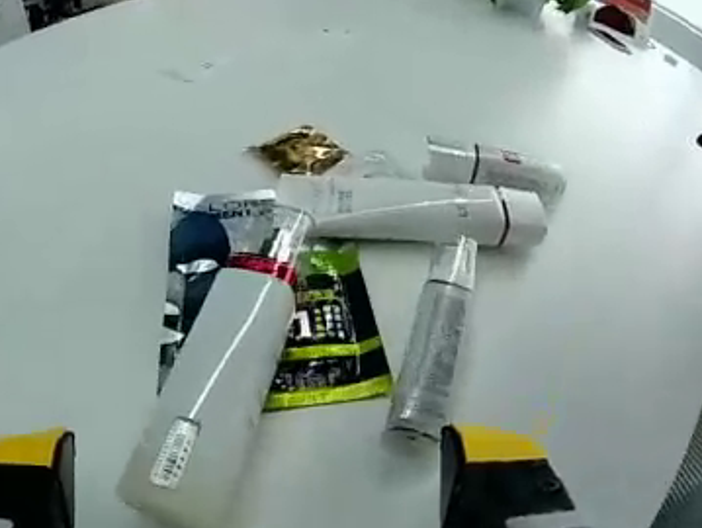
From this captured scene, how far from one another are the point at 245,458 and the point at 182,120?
0.32m

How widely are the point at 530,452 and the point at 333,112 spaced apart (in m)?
0.35

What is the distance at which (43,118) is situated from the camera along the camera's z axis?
352 millimetres

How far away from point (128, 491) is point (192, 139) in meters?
0.30

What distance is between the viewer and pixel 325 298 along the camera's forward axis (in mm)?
236

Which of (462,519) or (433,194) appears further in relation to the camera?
(433,194)

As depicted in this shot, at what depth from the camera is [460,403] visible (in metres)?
0.21

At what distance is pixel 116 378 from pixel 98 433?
33 millimetres

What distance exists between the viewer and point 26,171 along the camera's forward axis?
0.29 m

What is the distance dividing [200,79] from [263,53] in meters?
0.10

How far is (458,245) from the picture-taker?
0.24 m

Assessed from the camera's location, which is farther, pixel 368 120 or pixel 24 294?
pixel 368 120

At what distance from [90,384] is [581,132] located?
53.7cm

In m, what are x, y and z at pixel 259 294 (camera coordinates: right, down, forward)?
(-0.042, 0.014, 0.187)

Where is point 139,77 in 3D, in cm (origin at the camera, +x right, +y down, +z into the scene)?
(-25.0, -23.1, 42.0)

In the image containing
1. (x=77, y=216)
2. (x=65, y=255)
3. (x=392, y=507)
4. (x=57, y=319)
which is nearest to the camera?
(x=392, y=507)

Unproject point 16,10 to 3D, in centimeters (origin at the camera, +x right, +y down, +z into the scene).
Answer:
(-157.8, -128.0, 124.6)

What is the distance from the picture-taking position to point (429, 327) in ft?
0.66

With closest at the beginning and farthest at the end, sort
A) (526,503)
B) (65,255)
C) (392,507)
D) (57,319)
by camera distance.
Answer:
(526,503) < (392,507) < (57,319) < (65,255)

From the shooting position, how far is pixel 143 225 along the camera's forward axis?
26.2 centimetres

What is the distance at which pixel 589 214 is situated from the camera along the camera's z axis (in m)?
0.33

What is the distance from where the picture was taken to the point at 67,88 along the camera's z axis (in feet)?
1.32

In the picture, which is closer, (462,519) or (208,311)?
(462,519)
